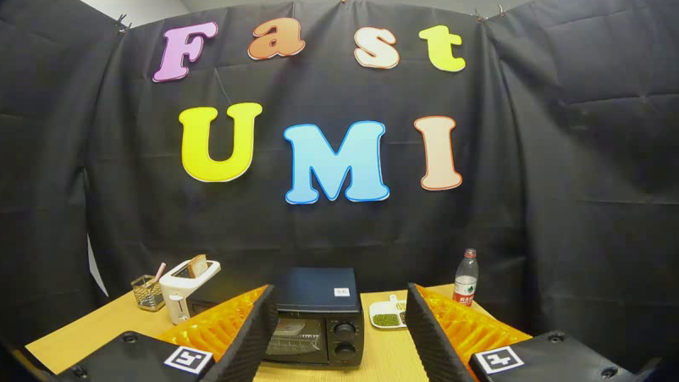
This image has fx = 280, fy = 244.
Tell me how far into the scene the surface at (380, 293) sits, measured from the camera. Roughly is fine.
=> 818 mm
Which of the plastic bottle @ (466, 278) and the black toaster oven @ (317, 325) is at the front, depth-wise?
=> the black toaster oven
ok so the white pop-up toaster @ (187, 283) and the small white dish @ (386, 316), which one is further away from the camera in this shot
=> the small white dish
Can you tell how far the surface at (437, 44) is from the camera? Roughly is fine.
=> 1038 mm
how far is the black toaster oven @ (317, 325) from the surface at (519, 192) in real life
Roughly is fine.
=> 924 mm
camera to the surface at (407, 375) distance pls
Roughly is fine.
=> 403 mm
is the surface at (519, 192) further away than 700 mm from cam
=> yes
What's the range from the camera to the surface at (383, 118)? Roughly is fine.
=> 1000 mm
